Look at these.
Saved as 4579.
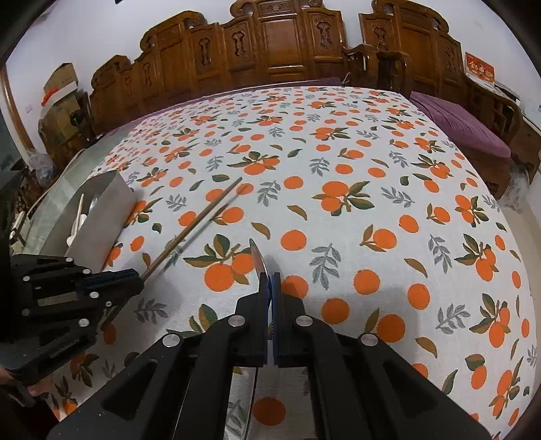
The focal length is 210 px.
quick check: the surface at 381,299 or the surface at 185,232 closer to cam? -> the surface at 381,299
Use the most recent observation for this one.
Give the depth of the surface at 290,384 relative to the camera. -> 10.4 centimeters
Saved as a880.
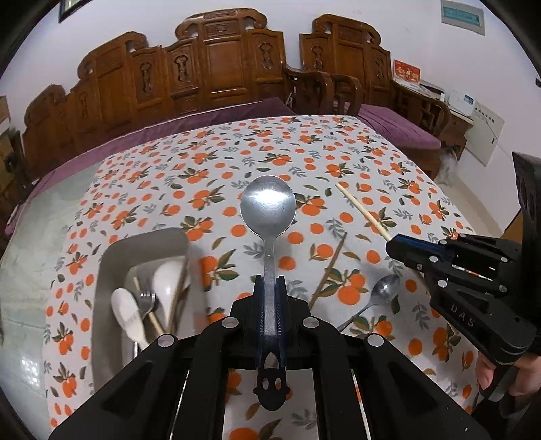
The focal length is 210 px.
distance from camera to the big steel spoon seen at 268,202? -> 16.0 centimeters
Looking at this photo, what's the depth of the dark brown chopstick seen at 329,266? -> 24.2 centimeters
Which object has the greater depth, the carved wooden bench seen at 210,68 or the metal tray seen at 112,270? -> the carved wooden bench
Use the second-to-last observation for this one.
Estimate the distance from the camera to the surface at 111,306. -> 11.5 centimeters
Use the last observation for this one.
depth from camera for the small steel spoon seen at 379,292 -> 20.8 centimeters
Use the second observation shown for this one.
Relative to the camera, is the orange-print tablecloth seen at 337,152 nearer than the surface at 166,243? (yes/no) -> no
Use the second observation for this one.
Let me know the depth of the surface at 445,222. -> 28.8 centimeters
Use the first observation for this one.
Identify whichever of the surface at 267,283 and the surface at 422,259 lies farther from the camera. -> the surface at 422,259
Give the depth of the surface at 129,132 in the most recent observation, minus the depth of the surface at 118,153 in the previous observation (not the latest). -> 51.1 centimeters
